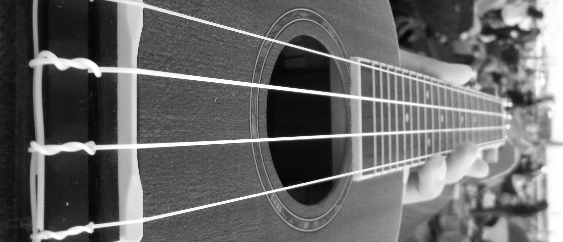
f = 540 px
Q1. Estimate the camera's range to the dark sound hole opening at 307,119. (Unit: meters) No need to be exact. Number only.
A1. 0.20

Q2. wondering how long the dark sound hole opening at 307,119 is
(Unit: meters) No need to be exact. Number only.
A2. 0.06

Q3. Can you estimate how long the fret wire at 374,113 is (meters)? No need to be exact. Number only.
A3. 0.04

Q4. The fret wire at 374,113 to the dark sound hole opening at 307,119, how far (meters)? No need to be exact. Number only.
A4. 0.04

